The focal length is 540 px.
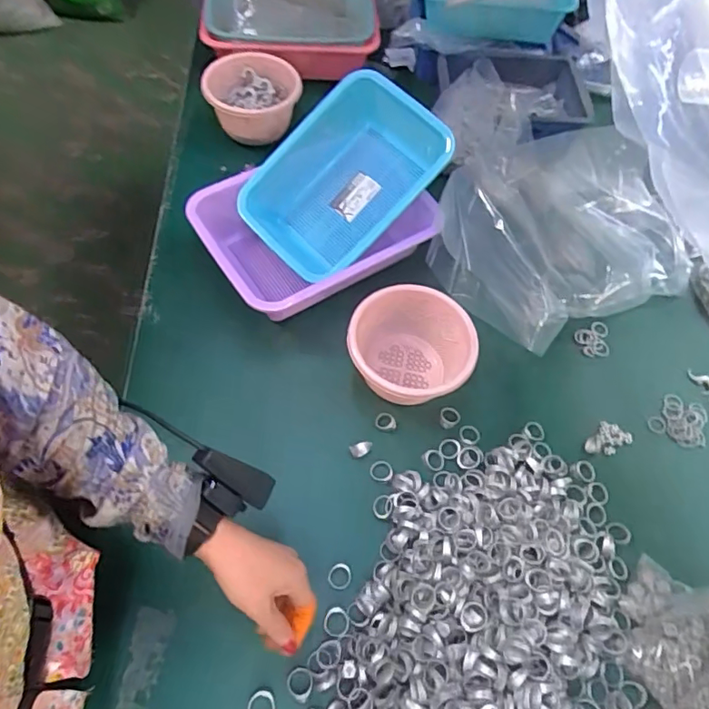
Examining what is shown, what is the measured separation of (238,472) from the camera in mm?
459

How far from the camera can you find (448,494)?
0.615 metres

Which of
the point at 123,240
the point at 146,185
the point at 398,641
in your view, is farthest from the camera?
the point at 146,185

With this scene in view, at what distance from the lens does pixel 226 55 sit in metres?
0.860

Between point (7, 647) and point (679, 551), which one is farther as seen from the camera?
point (679, 551)

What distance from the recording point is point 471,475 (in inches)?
25.02

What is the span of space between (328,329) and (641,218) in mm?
484

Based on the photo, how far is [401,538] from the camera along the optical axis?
579 millimetres

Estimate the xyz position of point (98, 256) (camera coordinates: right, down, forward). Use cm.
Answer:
(-79.0, -30.2, 165.2)

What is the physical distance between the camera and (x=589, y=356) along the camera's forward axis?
2.428 feet

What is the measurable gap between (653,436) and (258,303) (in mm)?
528

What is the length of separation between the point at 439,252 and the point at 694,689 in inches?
21.80

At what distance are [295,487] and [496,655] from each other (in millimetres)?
274

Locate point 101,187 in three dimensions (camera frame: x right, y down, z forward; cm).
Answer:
(-89.7, -59.1, 189.4)

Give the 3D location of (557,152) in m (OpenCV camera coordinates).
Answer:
(0.296, -0.293, 0.778)

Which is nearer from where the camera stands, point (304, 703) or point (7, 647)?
point (7, 647)

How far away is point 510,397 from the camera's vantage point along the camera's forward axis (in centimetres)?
70.1

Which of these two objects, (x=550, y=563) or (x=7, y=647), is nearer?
(x=7, y=647)

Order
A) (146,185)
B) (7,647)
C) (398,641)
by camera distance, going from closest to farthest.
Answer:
(7,647) < (398,641) < (146,185)

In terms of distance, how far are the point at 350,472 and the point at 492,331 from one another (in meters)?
0.277

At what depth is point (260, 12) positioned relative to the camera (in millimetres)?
983

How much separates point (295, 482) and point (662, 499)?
453 millimetres

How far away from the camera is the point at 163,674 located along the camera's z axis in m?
0.525
